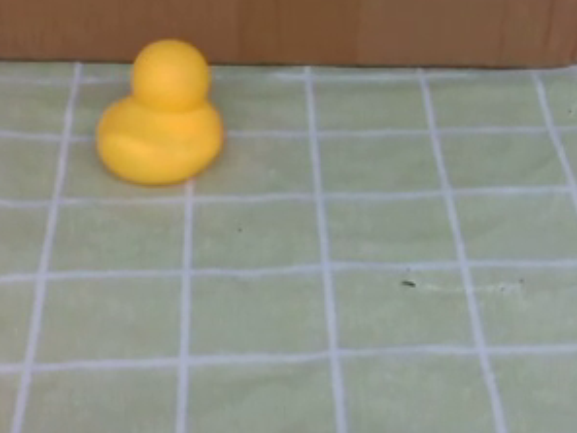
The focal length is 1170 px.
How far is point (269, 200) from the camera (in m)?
0.43
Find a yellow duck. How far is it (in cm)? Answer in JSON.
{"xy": [160, 136], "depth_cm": 42.7}
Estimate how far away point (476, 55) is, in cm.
49.8
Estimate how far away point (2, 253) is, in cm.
40.7
